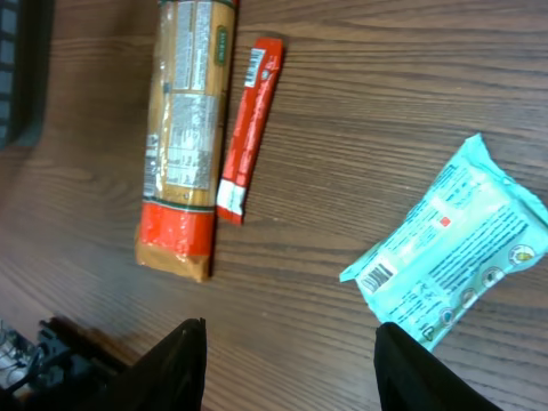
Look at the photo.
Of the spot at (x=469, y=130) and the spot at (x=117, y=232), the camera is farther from the spot at (x=117, y=232).
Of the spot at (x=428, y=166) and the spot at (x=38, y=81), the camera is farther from the spot at (x=38, y=81).
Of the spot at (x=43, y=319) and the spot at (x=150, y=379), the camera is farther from the spot at (x=43, y=319).
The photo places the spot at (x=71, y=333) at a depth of 0.47 m.
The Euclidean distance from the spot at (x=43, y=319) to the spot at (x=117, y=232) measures 0.21 m.
